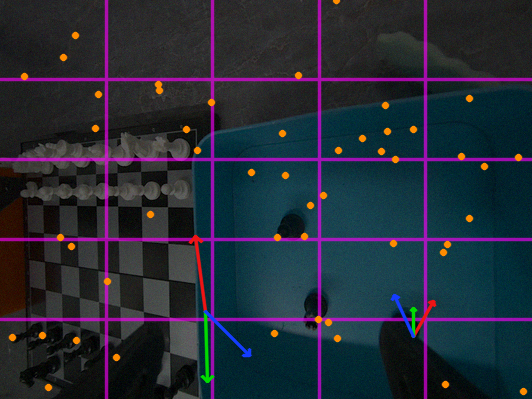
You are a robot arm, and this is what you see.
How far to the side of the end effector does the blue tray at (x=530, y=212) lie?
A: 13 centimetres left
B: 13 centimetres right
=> B: 13 centimetres right
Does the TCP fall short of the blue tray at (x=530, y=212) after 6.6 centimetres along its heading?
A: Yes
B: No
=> B: No
